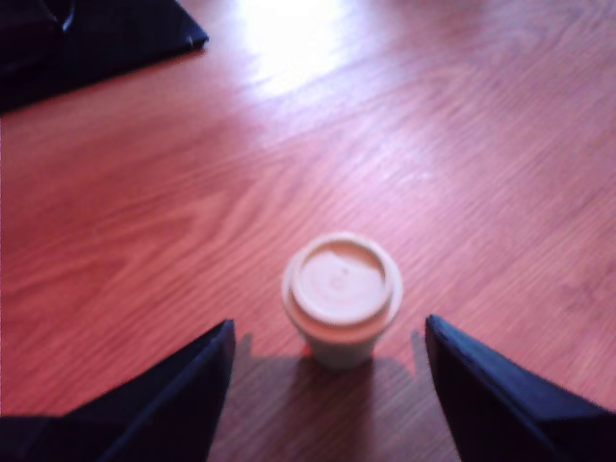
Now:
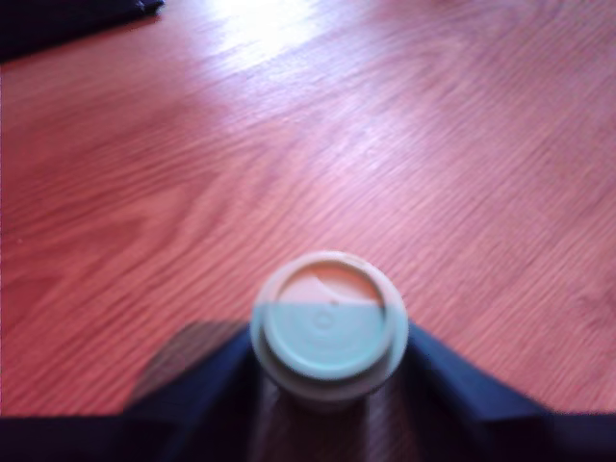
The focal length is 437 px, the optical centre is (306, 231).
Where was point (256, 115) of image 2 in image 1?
[287, 132]
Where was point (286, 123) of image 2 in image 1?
[312, 140]
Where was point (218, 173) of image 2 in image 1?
[254, 181]
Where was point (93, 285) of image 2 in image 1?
[154, 268]
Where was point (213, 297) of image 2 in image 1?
[249, 279]
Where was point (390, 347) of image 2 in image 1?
[388, 302]
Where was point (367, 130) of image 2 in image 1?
[381, 145]
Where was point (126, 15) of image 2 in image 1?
[177, 49]
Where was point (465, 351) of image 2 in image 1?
[458, 326]
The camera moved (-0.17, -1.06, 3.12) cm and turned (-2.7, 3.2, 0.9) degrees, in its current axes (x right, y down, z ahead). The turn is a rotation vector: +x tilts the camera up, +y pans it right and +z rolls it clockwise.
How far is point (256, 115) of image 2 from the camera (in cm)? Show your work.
Same point in image 1: (287, 132)
Lens distortion: small
Without the rotation = (287, 132) rotated by (2.7, -3.2, -0.9) degrees = (260, 110)
Parallax in y = 110 - 115 = -5 px, too small to triangulate
Estimated depth ≈ 20.3 cm
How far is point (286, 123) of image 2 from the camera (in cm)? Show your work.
Same point in image 1: (312, 140)
Lens distortion: small
Without the rotation = (312, 140) rotated by (2.7, -3.2, -0.9) degrees = (286, 118)
Parallax in y = 118 - 123 = -5 px, too small to triangulate
Estimated depth ≈ 19.9 cm
